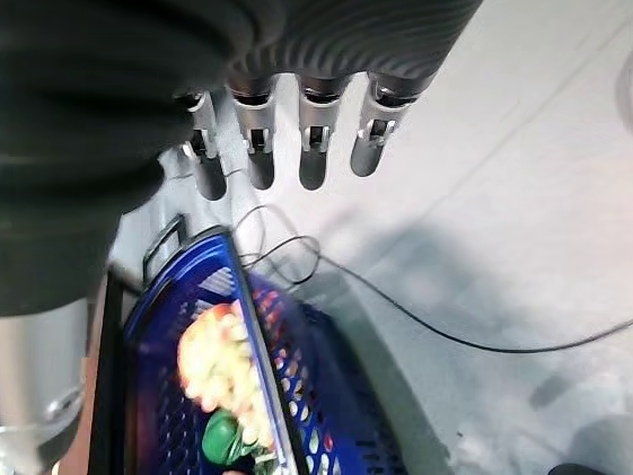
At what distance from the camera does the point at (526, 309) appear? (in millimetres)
567 millimetres
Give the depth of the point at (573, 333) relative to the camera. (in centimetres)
52.0 centimetres
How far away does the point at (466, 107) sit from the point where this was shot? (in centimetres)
80.3 centimetres
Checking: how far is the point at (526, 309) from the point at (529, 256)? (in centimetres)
8.7 centimetres
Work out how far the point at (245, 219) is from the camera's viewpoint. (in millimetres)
1187 millimetres
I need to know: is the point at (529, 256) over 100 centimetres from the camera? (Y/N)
N
